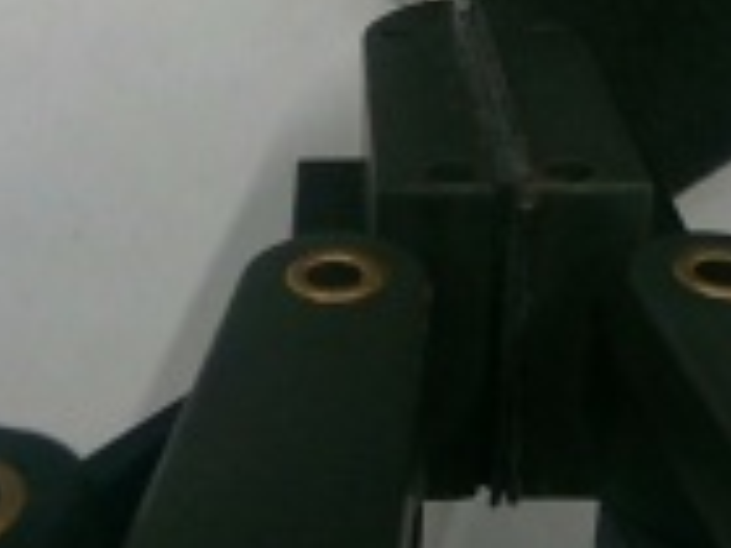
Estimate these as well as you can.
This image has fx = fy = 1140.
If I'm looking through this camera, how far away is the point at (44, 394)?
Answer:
10.3 centimeters
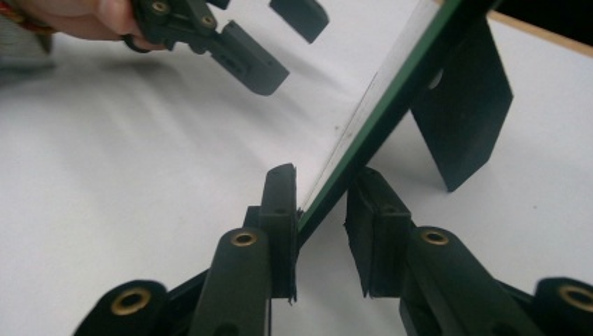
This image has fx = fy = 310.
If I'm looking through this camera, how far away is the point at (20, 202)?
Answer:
16.1 centimeters
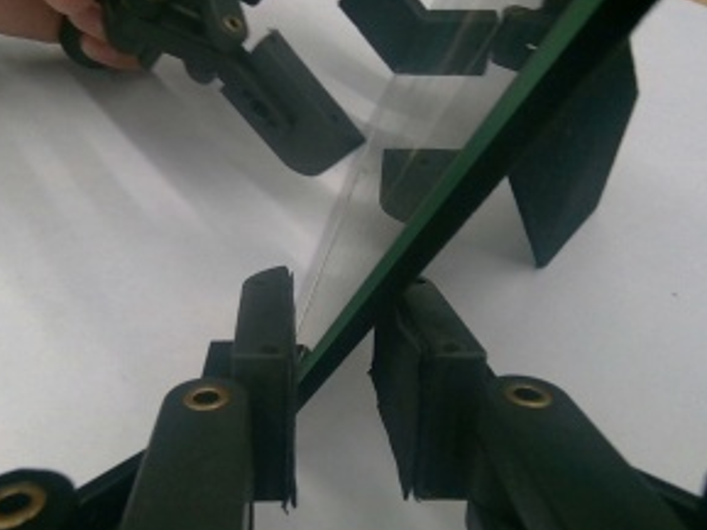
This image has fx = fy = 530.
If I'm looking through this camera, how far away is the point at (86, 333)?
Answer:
14.8 centimeters
